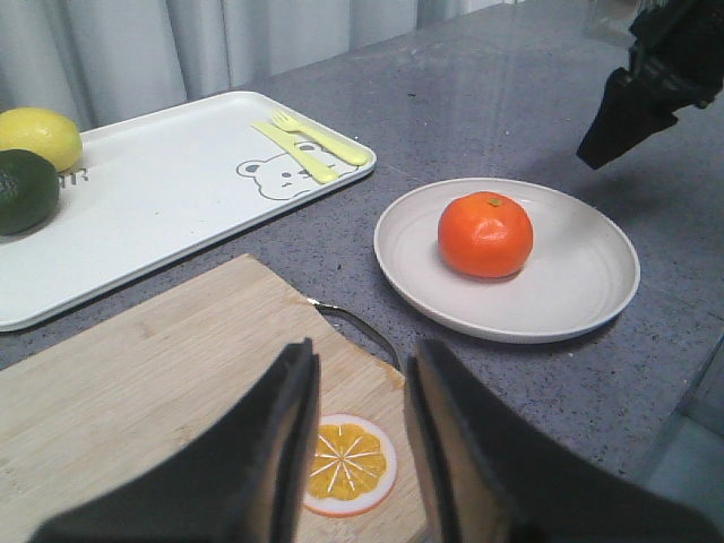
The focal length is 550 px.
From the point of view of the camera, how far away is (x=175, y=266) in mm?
449

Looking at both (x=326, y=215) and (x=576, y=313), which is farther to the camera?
(x=326, y=215)

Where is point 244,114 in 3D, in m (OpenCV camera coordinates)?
(-0.145, -0.162, 0.684)

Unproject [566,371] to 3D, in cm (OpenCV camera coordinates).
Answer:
(13.3, 8.2, 36.5)

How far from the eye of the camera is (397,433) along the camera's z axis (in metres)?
0.308

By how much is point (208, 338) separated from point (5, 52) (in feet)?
1.419

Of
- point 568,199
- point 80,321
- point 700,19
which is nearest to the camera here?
point 700,19

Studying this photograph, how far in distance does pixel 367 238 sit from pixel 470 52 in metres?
0.536

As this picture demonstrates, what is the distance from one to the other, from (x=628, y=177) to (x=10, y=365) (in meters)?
0.560

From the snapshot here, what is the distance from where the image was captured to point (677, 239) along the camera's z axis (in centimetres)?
48.2

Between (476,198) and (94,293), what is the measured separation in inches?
11.61

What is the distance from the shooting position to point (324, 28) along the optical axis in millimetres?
865

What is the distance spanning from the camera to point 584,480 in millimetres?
69

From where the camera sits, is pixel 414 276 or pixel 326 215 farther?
pixel 326 215

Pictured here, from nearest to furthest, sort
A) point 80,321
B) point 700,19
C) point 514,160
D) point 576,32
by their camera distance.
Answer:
point 700,19, point 80,321, point 514,160, point 576,32

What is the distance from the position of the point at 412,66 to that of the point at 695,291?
547 millimetres

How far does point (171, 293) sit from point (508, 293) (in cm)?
25.0

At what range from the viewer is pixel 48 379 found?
0.338 m

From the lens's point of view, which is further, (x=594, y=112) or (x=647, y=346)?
(x=594, y=112)

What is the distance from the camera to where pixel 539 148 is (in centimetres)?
61.9

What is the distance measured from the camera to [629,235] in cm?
48.7

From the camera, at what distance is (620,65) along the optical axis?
0.838 metres

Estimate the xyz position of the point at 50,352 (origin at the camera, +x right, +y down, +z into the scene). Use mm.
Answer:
(-199, 67, 356)
